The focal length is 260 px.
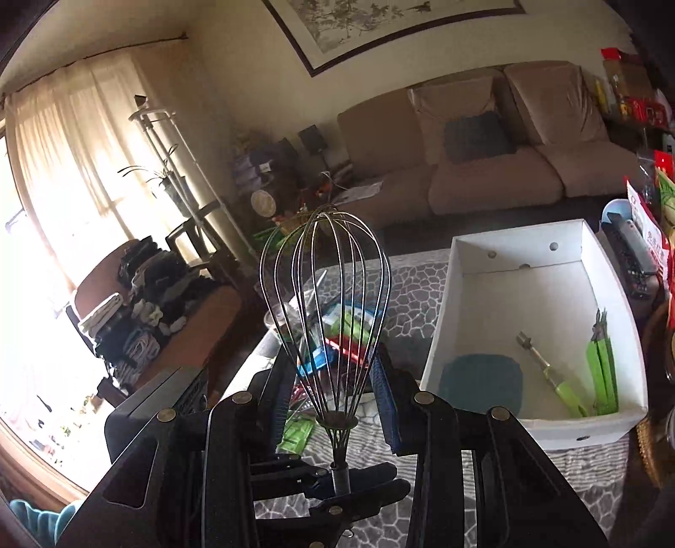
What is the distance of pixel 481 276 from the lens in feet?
1.686

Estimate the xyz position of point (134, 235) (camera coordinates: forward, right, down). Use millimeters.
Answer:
(1361, -1325, -297)

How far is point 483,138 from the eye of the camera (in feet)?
3.337

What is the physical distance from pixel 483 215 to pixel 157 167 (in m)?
1.852

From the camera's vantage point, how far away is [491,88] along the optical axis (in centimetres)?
93.7

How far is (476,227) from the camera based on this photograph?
38.87 inches

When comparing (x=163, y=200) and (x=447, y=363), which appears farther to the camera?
(x=163, y=200)

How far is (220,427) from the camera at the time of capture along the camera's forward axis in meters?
0.061

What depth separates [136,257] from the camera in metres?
1.021

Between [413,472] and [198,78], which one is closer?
[413,472]

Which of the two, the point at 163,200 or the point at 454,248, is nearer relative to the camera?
the point at 454,248

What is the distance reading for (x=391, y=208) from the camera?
1163 millimetres

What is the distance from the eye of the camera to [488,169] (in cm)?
95.2

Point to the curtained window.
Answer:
(63, 177)

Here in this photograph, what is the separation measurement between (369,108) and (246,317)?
1469 millimetres

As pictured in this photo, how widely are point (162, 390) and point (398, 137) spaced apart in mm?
1671

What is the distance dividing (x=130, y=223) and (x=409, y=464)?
6.273ft

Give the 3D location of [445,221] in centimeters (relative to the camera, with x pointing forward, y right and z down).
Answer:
(105.1, 50.4, -26.1)
